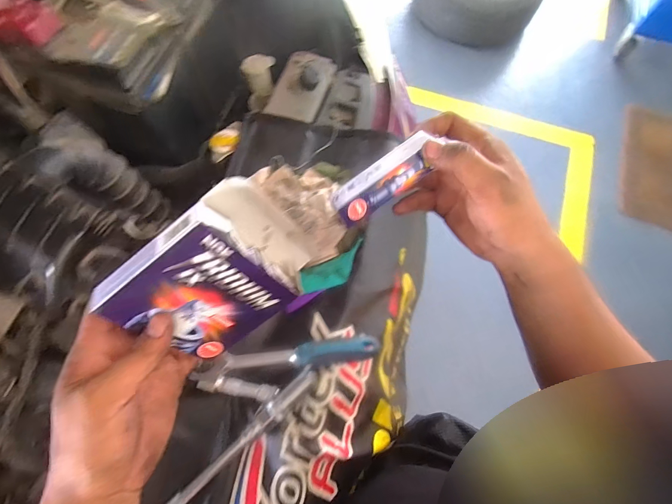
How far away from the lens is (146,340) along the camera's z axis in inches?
8.96

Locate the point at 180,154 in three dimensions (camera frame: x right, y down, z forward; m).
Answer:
(-0.251, -0.158, 0.553)

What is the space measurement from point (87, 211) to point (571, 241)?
6.247ft

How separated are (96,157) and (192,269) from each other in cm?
30.7

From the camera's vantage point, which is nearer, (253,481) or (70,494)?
(70,494)

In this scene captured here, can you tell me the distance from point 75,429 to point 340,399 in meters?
0.228

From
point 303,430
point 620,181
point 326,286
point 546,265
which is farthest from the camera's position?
point 620,181

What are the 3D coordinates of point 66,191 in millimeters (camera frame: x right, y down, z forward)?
(-259, -58, 329)

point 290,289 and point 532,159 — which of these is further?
point 532,159

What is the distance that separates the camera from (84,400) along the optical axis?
20.2 centimetres

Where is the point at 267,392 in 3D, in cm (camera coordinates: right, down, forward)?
(-7.0, 14.3, 34.9)

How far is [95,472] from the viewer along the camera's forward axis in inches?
7.94

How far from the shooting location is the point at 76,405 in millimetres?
202

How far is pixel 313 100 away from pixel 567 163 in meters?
1.619

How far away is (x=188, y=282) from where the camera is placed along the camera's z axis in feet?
0.758

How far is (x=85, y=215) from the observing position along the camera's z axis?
0.320 m

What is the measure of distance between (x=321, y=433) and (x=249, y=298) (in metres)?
0.179

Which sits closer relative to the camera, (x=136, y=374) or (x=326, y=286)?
(x=136, y=374)

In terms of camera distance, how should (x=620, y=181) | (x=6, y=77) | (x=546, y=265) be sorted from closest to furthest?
1. (x=546, y=265)
2. (x=6, y=77)
3. (x=620, y=181)

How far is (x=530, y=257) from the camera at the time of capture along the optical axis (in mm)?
305

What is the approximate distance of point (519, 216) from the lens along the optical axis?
27.7 centimetres

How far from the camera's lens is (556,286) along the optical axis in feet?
0.998

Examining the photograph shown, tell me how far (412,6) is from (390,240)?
240.3 cm
